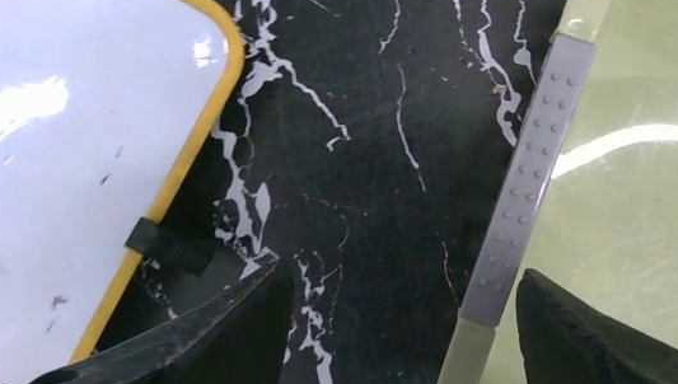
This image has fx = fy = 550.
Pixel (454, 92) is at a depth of 22 cm.
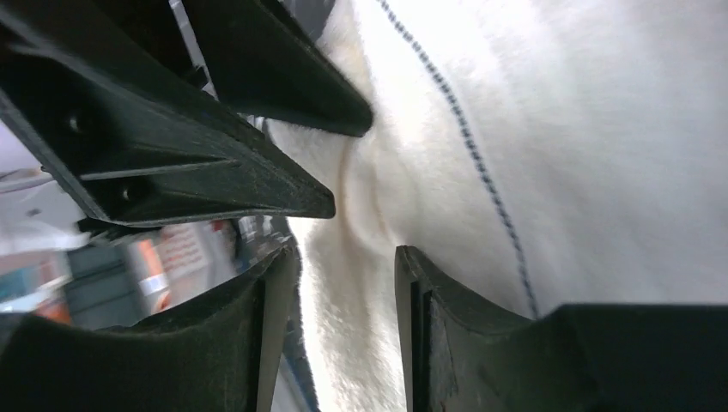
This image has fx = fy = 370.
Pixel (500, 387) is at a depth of 5 cm.
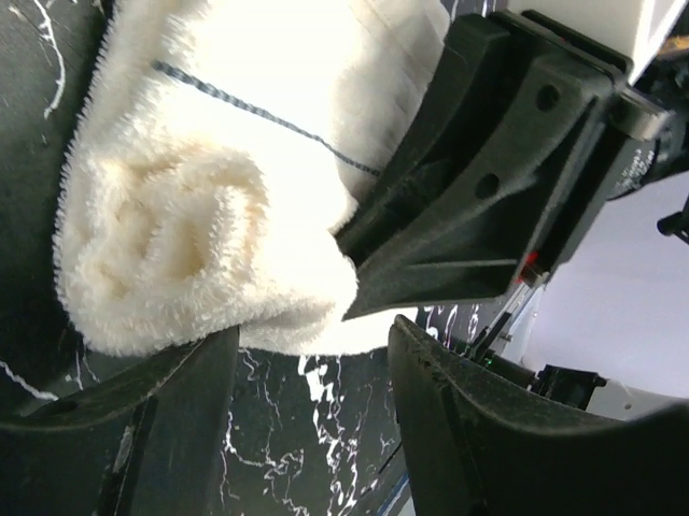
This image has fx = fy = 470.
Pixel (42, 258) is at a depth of 12 cm.
